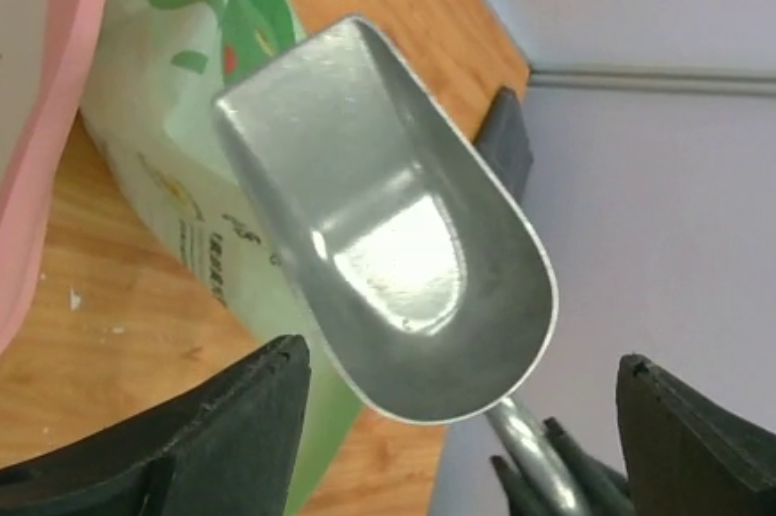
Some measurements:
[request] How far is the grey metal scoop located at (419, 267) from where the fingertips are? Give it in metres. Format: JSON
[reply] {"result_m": 0.103}
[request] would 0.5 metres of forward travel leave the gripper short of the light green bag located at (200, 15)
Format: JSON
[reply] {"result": false}
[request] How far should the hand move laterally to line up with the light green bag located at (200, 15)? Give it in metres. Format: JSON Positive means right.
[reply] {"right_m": -0.139}
